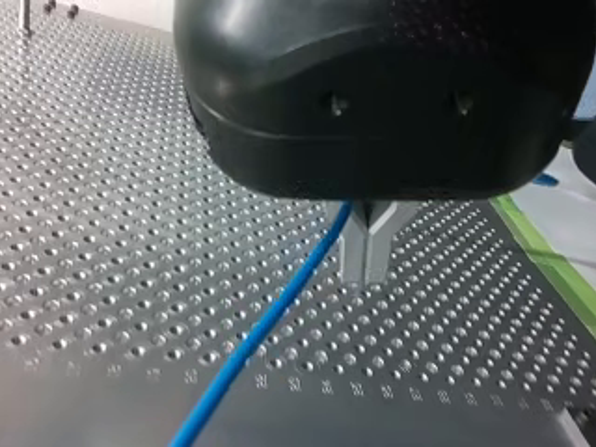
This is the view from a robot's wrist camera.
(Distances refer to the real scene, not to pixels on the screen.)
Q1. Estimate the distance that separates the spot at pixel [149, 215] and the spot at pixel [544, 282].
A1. approximately 36.2 cm

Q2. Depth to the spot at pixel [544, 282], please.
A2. approximately 52.5 cm

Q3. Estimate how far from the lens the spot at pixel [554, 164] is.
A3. approximately 91.1 cm

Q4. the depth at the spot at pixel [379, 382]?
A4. approximately 35.0 cm

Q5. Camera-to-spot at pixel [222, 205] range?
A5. approximately 47.8 cm

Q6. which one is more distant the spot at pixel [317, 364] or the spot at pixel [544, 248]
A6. the spot at pixel [544, 248]

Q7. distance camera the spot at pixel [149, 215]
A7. approximately 43.7 cm

